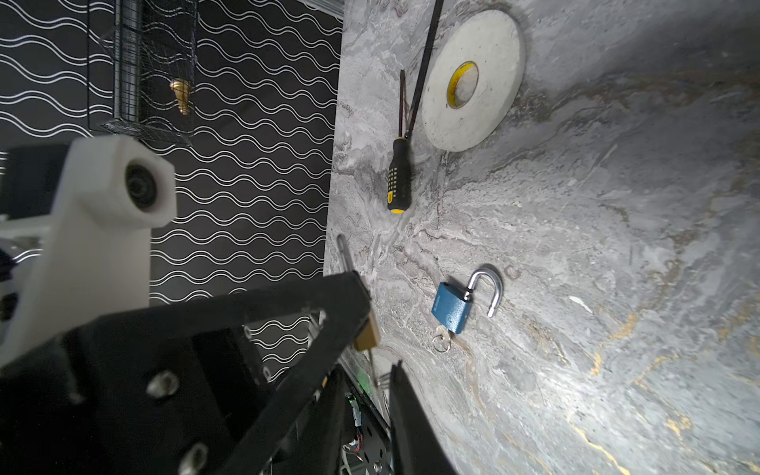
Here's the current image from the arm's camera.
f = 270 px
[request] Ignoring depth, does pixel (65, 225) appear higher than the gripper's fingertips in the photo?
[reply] yes
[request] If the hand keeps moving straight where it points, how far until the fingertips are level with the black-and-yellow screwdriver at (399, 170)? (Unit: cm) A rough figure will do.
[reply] 28cm
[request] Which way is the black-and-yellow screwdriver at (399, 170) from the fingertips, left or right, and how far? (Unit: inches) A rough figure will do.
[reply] right by 2in
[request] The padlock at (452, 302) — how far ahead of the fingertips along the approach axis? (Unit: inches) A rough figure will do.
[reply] 6in
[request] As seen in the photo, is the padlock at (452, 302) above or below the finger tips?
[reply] above
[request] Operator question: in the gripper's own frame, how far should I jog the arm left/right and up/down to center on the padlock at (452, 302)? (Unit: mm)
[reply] right by 88mm / down by 91mm
